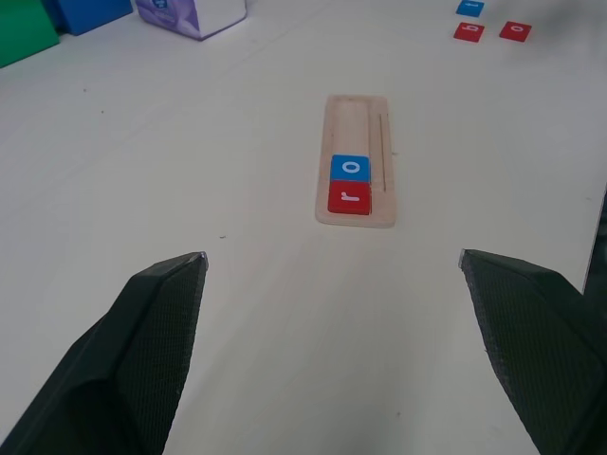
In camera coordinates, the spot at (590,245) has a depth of 262 mm.
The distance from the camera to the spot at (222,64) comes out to 429 mm.
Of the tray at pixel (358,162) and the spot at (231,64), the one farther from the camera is the spot at (231,64).
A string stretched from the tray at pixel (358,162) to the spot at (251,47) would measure 250 mm.
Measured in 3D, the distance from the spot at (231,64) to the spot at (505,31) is 341 mm.
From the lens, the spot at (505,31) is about 458 mm away.
